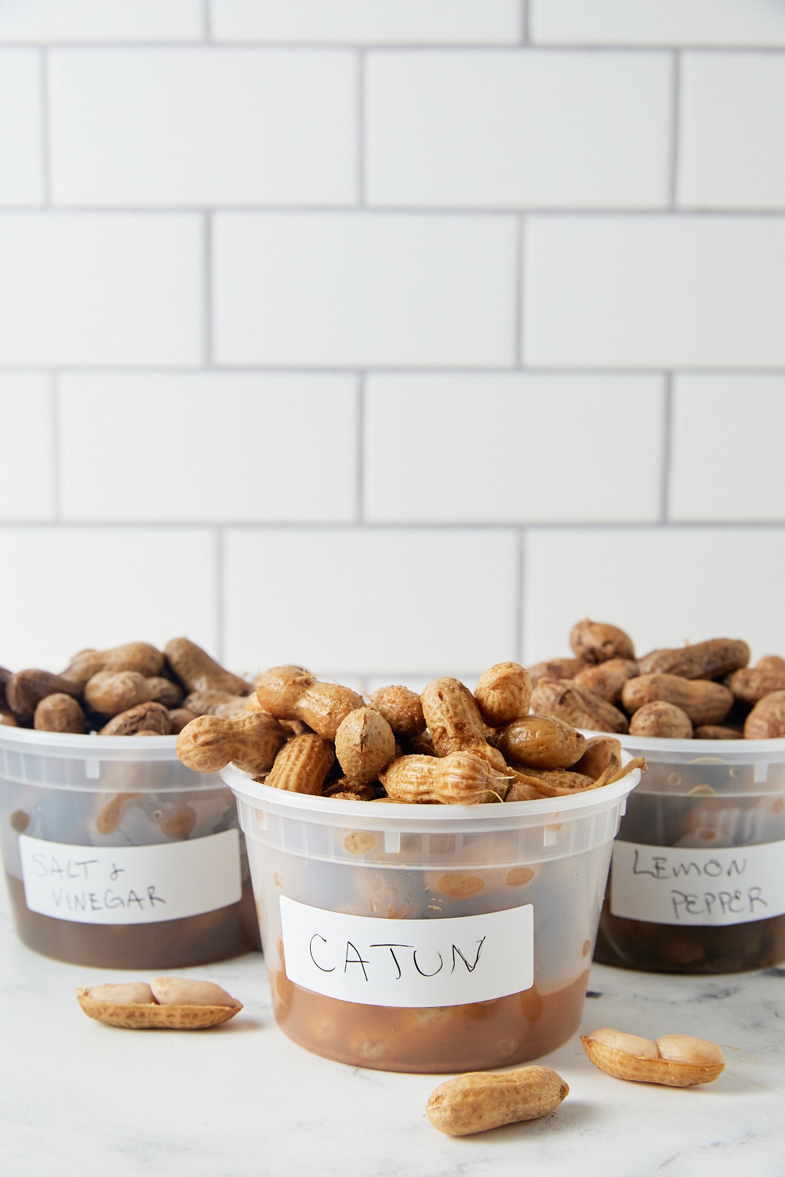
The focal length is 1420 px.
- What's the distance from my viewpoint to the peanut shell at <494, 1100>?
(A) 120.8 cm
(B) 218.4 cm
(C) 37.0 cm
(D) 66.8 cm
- (C)
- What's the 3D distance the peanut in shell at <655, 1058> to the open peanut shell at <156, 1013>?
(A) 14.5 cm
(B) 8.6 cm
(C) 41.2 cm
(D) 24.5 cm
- (A)
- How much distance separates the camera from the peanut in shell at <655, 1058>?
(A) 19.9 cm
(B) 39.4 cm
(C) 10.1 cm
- (B)
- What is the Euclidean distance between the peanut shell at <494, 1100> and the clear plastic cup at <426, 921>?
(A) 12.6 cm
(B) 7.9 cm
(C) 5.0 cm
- (C)
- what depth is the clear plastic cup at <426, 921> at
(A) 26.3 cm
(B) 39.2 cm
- (B)
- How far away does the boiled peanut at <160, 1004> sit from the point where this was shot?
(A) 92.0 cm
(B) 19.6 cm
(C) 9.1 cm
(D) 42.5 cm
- (D)
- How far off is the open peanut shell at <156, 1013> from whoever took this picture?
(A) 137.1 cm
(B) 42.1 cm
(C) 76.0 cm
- (B)
